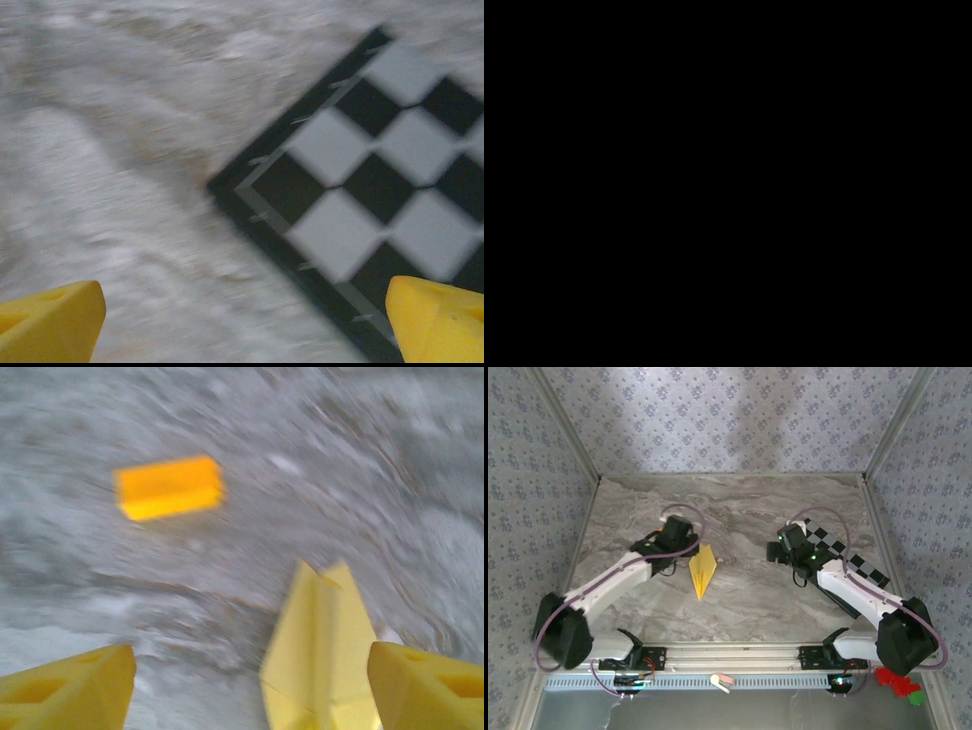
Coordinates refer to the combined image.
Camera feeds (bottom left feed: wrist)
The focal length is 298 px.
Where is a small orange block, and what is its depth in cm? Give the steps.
Location: (168, 486)
Endpoints: (165, 463), (174, 515)
Apparent size = sqrt((174 - 165)^2 + (515 - 463)^2) = 53 px
True size: about 4.5 cm
Depth = focal length * true size / apparent size = 298 * 4.5 / 53 = 25.3 cm
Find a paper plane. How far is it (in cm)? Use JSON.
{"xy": [321, 647], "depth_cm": 22.9}
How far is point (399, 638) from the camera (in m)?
0.241
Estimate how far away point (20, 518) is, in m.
0.256
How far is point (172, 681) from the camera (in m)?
0.224
